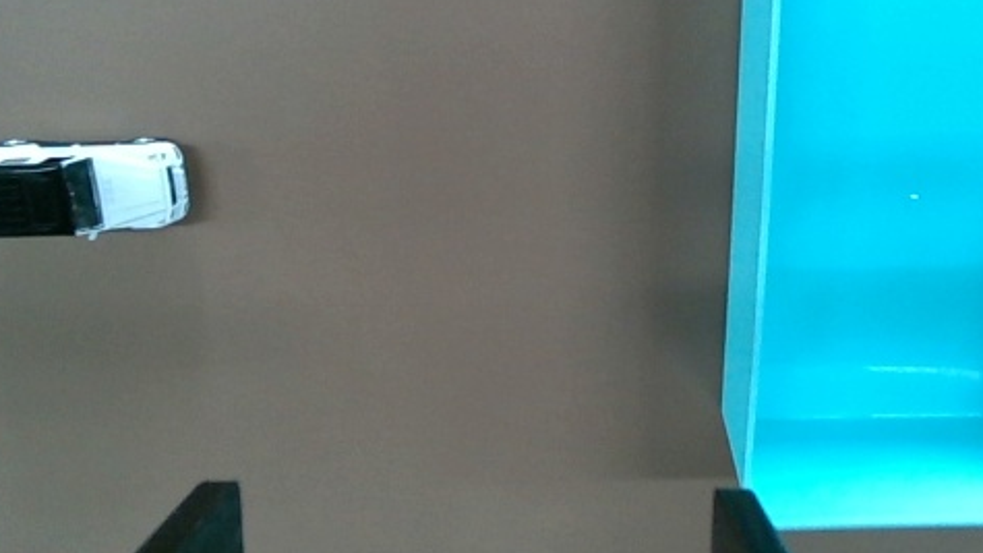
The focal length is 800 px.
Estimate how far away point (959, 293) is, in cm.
50.9
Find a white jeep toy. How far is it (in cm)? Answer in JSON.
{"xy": [19, 187], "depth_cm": 44.2}
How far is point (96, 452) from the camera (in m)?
0.544
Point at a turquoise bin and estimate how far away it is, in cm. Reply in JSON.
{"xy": [961, 326], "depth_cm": 51.5}
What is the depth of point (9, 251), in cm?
50.7
